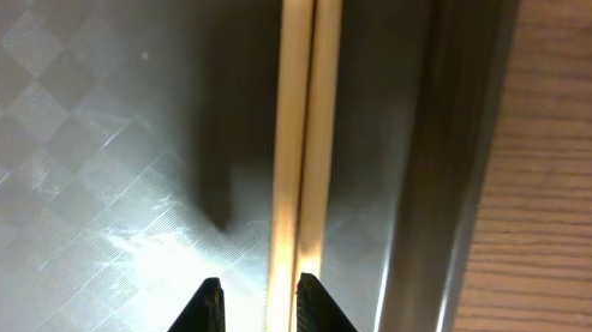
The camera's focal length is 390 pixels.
Camera distance of the surface at 273,142?
a) 0.109m b) 0.158m c) 0.229m
-> a
I want to know how far the surface at 226,41 is from the camera.
a) 0.101m b) 0.212m
-> a
How far off is the surface at 480,46 from whoever took this picture?
a) 0.030m b) 0.058m c) 0.110m d) 0.208m
-> c
What's the distance from my viewpoint to the surface at 250,180?
a) 0.020m b) 0.111m c) 0.062m d) 0.035m
-> b
camera to the surface at 161,254 distance pls
a) 0.209m b) 0.114m
-> b
Depth estimate for the surface at 7,308, please.
a) 0.251m b) 0.169m c) 0.076m d) 0.113m
-> d
